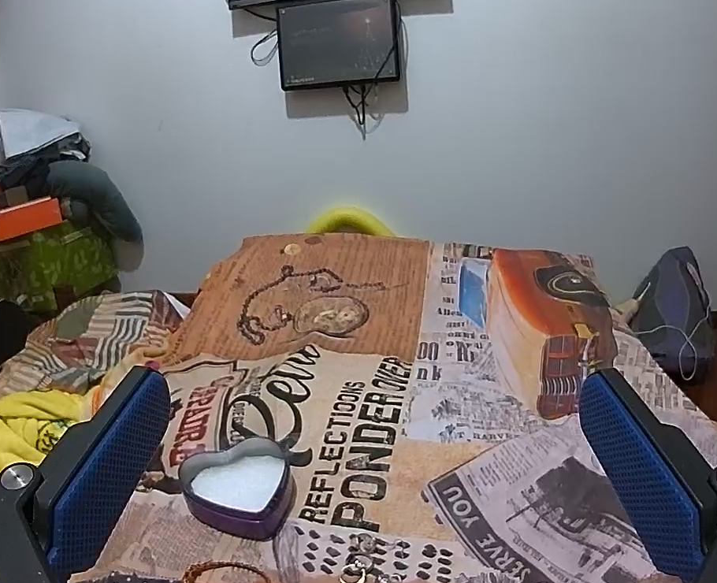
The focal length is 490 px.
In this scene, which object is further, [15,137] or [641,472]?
[15,137]

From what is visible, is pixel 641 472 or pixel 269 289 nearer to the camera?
pixel 641 472

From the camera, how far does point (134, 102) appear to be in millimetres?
1660

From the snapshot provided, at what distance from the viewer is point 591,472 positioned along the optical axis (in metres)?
0.395

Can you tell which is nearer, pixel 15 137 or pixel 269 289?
pixel 269 289

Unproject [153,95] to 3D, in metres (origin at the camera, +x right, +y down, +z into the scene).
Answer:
(-0.795, -0.731, 1.638)

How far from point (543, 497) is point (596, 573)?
0.390 ft

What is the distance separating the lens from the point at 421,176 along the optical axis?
159.6 cm

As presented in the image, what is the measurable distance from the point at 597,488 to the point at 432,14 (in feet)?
4.832

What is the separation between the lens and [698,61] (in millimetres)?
1251

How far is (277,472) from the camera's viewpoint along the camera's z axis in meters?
0.417

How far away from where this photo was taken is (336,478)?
0.431 metres

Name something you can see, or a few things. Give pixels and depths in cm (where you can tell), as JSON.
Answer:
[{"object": "dark bag", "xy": [674, 304], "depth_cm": 136.6}, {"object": "orange beaded bracelet", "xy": [230, 581]}]

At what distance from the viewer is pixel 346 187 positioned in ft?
5.426

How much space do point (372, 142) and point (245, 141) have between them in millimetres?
460

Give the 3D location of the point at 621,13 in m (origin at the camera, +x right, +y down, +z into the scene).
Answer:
(0.883, -0.903, 1.253)

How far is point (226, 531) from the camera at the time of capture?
36.7 centimetres

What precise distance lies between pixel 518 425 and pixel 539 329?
308mm
